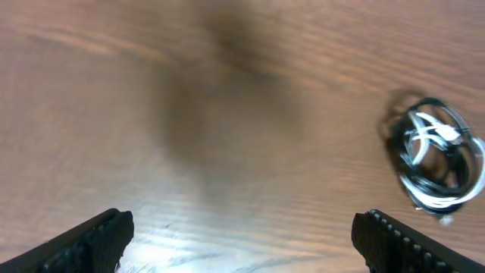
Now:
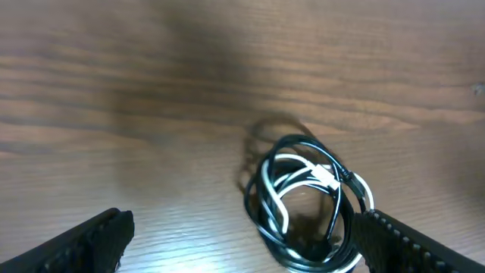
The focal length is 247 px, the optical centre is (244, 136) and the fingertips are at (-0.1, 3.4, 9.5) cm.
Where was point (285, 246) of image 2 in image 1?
[417, 173]
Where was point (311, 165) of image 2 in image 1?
[437, 125]
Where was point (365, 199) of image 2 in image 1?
[478, 156]
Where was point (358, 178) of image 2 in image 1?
[475, 140]
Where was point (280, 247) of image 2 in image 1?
[414, 173]
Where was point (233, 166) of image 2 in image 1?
[377, 116]
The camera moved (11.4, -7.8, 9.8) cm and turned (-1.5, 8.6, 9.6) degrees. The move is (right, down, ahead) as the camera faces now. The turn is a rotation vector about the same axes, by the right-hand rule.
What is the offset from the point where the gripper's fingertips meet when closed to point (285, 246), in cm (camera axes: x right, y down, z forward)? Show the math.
In image 1: (417, 173)
Lens distortion: small
With the camera's turn undone = (417, 173) rotated by (1.5, -8.6, -9.6) degrees = (369, 140)
Shift in y = 140 - 246 = -106 px
Pixels from centre = 140 - 136 = 4 px
Depth = (focal length * move down - pixels from centre * move ahead) / shift = (247 * (-7.8) - 4 * 9.8) / (-106) = (-1926.6 - 39.2) / (-106) = -1965.8 / (-106) = 18.5 cm
Right of the camera = (x - centre x) * depth / focal length = (285 - 244) * 18.5 / 247 = 3.1 cm
Down from the camera = (y - centre y) * depth / focal length = (246 - 136) * 18.5 / 247 = 8.2 cm
From the fingertips = (right, down, depth) - fingertips = (3.1, 8.2, 18.5) - (-0.1, 3.4, 9.5) = (3.2, 4.8, 9.0) cm
Is that point where the fingertips would close? no
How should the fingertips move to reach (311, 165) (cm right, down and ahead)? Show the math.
In image 1: (437, 125)
Lens distortion: small
With the camera's turn undone = (437, 125) rotated by (1.5, -8.6, -9.6) degrees = (379, 94)
Shift in y = 94 - 165 = -71 px
Pixels from centre = 94 - 136 = -42 px
Depth = (focal length * move down - pixels from centre * move ahead) / shift = (247 * (-7.8) - (-42) * 9.8) / (-71) = (-1926.6 - (-411.6)) / (-71) = -1515 / (-71) = 21.3 cm
Right of the camera = (x - centre x) * depth / focal length = (311 - 244) * 21.3 / 247 = 5.8 cm
Down from the camera = (y - centre y) * depth / focal length = (165 - 136) * 21.3 / 247 = 2.5 cm
From the fingertips = (right, down, depth) - fingertips = (5.8, 2.5, 21.3) - (-0.1, 3.4, 9.5) = (5.9, -0.9, 11.8) cm
Is that point where the fingertips would close? no
